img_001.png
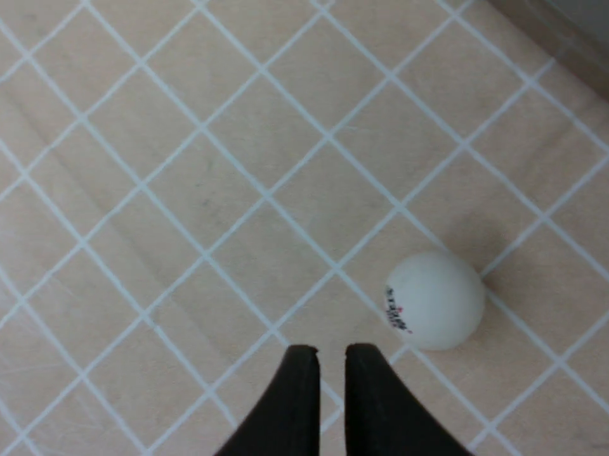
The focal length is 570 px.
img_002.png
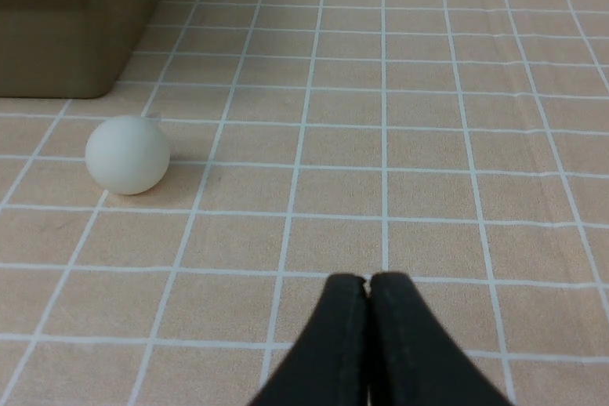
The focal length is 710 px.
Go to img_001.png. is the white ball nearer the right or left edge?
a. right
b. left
a
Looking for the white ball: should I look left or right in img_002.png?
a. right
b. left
b
